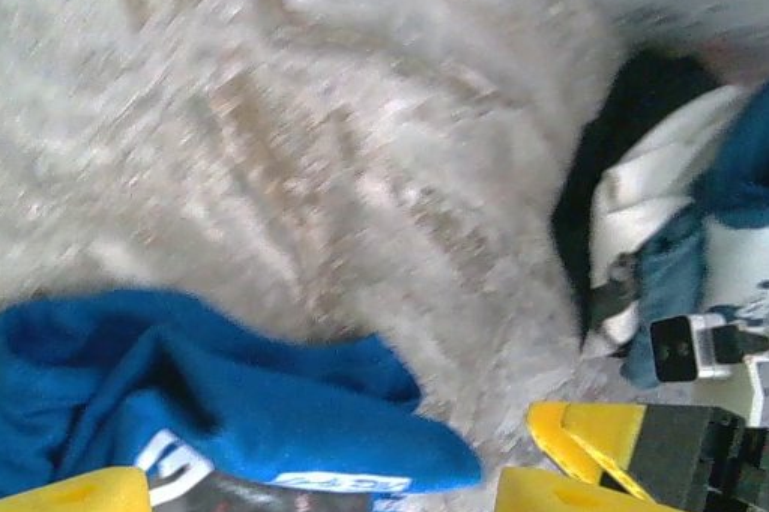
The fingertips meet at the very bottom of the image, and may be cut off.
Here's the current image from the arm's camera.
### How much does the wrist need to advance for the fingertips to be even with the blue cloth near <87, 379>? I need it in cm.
10.3

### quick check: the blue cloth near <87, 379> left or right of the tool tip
left

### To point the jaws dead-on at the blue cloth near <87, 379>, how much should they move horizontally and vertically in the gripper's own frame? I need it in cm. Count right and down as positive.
(-8.3, 5.1)

